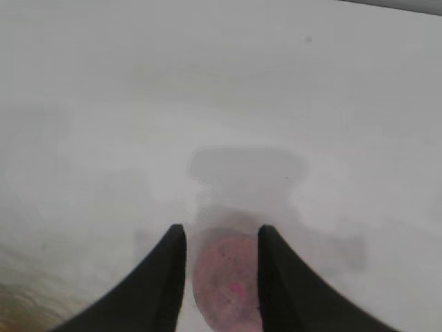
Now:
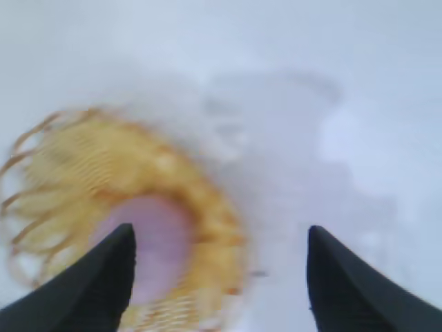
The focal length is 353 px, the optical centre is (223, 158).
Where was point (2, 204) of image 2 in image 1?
out of view
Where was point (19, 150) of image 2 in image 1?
out of view
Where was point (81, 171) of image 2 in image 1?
out of view
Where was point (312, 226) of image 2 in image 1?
on the gripper
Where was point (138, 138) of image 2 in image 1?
out of view
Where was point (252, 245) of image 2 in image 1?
out of view
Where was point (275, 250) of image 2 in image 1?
out of view
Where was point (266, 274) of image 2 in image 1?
out of view
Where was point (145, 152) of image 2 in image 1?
out of view
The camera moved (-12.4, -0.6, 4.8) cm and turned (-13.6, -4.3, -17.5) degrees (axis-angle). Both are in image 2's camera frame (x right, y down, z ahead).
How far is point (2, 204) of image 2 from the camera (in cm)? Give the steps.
Match in image 1: out of view, so can't triangulate
Estimated depth ≈ 27.7 cm
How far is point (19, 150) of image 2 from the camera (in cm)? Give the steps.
Match in image 1: out of view, so can't triangulate
Estimated depth ≈ 27.3 cm
